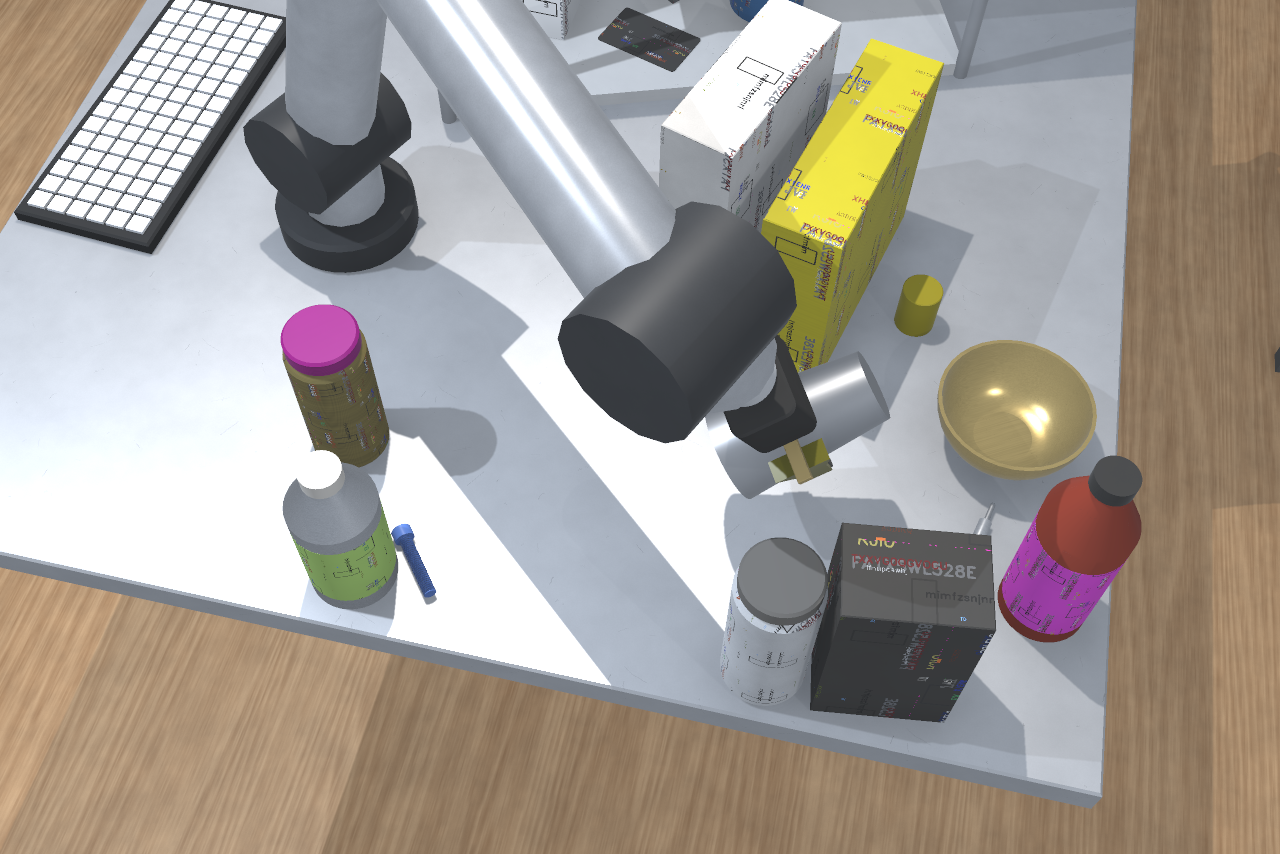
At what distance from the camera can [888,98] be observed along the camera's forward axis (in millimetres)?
1042

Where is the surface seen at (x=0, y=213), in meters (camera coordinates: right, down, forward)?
(-1.124, -0.375, 2.395)

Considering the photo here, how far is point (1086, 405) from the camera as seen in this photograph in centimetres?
105.7

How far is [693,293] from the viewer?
2.328 ft

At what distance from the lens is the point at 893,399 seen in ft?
3.642

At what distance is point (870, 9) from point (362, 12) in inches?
23.66

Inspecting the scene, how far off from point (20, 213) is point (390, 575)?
50.0cm

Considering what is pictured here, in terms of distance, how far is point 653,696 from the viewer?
0.971 metres

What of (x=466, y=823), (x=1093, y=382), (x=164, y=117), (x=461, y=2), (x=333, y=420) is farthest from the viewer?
(x=466, y=823)

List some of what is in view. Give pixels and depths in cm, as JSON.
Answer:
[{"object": "card", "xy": [649, 39], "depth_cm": 131.4}, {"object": "bolt", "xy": [413, 557], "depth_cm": 101.3}]

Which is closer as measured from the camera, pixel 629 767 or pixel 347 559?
pixel 347 559

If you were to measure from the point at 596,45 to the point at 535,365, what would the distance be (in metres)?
0.369

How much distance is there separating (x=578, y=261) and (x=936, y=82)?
0.454 m

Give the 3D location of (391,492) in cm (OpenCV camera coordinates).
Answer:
(-19.3, 5.1, 105.7)

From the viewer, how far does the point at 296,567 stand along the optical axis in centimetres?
102.1

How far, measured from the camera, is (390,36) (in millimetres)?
1333

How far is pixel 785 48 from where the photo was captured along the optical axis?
1.000 m

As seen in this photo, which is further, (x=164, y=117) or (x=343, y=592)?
(x=164, y=117)
